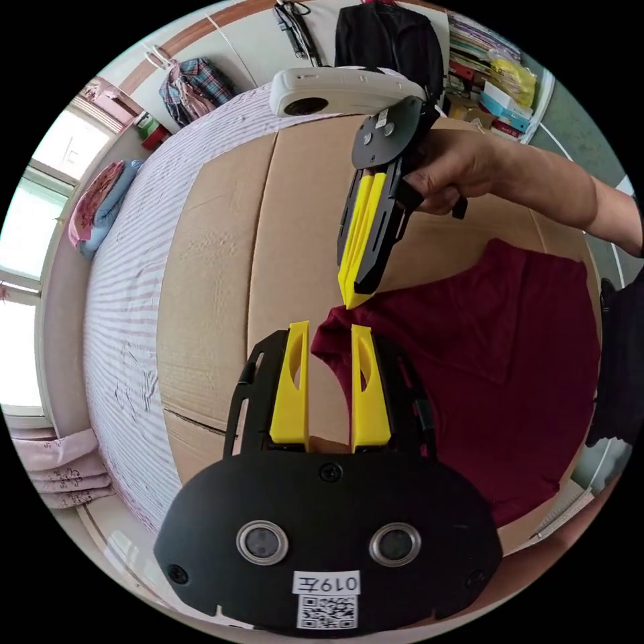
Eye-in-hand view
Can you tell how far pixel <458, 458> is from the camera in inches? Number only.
7.8

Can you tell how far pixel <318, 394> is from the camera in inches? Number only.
10.2

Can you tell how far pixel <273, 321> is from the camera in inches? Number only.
11.3

